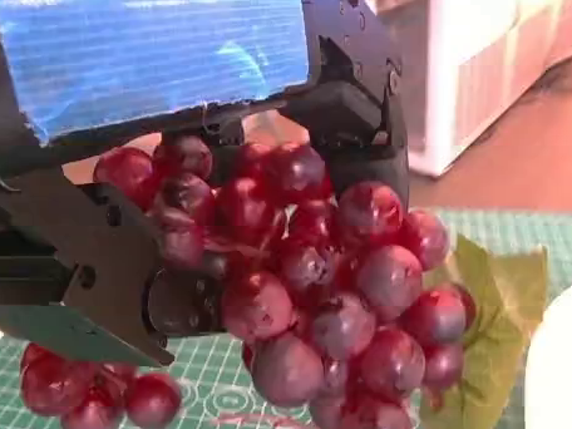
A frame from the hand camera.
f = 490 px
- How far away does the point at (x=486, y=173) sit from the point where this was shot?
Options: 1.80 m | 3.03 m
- 1.80 m
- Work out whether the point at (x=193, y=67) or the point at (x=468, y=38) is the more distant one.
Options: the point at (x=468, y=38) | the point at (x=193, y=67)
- the point at (x=468, y=38)
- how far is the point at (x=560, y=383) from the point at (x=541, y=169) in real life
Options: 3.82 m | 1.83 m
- 1.83 m
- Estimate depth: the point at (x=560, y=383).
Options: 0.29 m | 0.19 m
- 0.19 m
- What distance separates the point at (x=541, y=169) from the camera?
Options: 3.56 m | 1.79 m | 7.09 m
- 1.79 m
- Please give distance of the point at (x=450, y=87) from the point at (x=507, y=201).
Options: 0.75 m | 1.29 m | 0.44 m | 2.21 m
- 0.44 m
